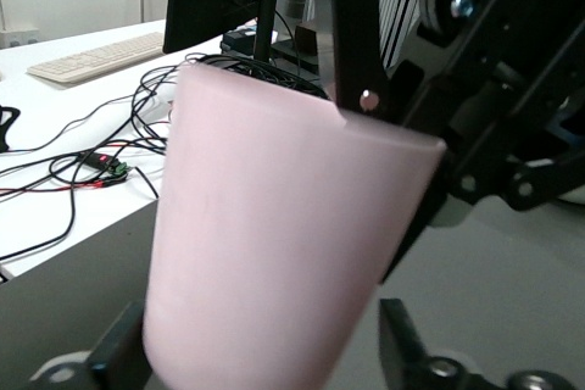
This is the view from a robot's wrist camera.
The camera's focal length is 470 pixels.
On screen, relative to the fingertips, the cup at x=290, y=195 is higher.
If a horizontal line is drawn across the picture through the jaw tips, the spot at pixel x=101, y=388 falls below it.
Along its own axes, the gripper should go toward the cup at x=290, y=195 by 0.9 centimetres to the right and 6.1 centimetres up.
